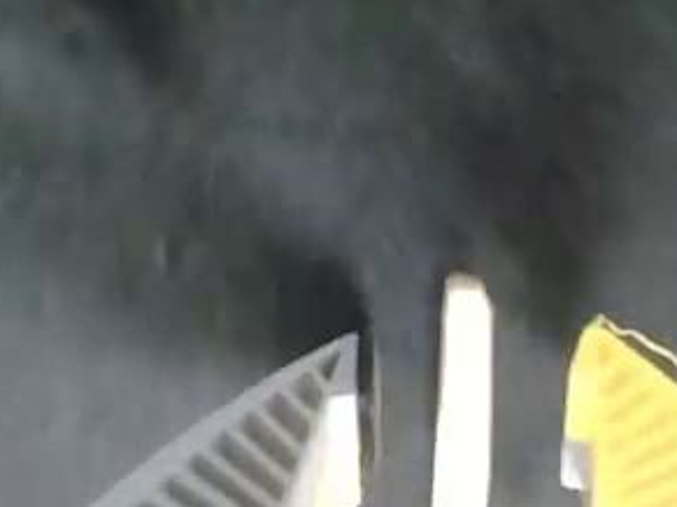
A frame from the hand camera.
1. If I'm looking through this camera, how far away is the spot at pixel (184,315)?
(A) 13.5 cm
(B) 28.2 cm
(A) 13.5 cm
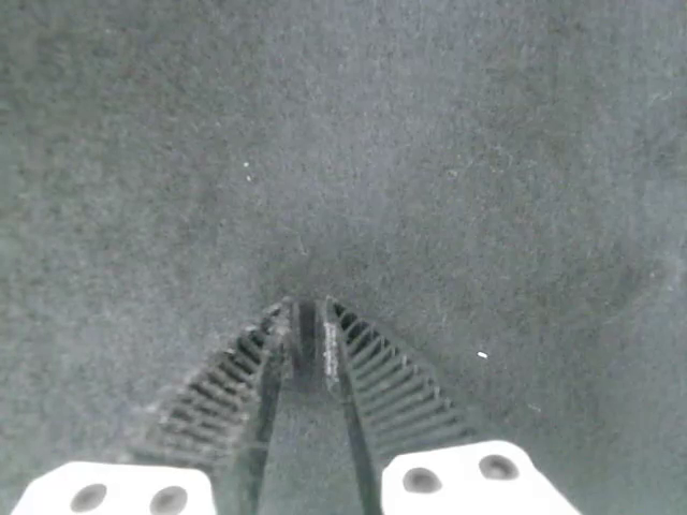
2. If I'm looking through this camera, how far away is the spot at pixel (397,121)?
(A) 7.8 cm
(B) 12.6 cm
(B) 12.6 cm
